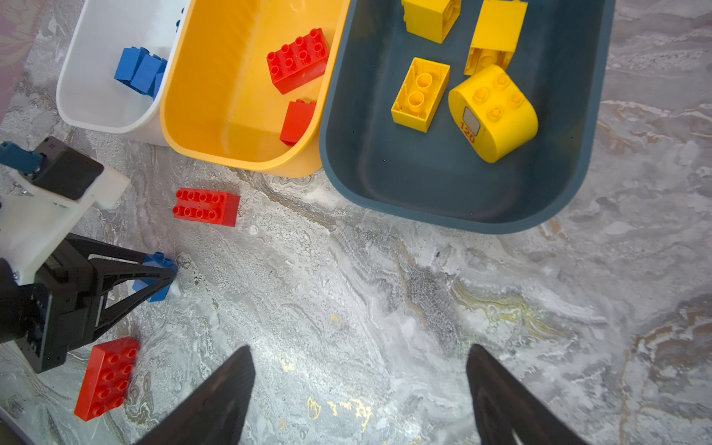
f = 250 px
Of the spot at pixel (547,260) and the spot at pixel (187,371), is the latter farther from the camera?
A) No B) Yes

B

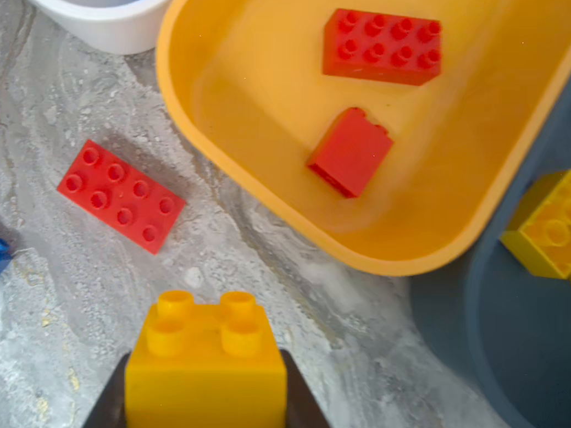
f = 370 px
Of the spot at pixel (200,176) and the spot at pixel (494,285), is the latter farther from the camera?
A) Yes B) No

A

